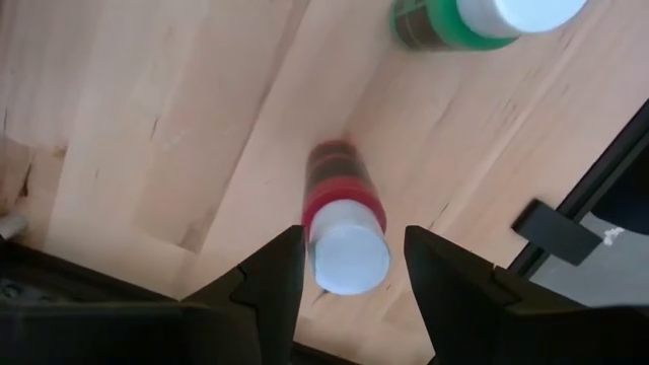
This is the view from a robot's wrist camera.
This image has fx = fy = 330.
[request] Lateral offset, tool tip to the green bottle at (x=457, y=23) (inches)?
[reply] Something like 1.2 in right.
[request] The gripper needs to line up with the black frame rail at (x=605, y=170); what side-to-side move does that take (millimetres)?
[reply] It's 166 mm right.
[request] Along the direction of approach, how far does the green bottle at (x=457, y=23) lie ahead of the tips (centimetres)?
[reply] About 1.5 cm.
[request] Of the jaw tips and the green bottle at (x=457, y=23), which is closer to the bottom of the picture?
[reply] The jaw tips are nearer the bottom of the picture than the green bottle at (x=457, y=23).
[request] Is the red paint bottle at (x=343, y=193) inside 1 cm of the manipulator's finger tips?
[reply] No.
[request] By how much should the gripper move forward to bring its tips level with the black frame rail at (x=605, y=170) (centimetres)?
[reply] 10.0 cm along the approach axis.
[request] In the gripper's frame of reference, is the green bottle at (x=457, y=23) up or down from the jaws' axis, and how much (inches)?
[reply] Move 2.7 in up.
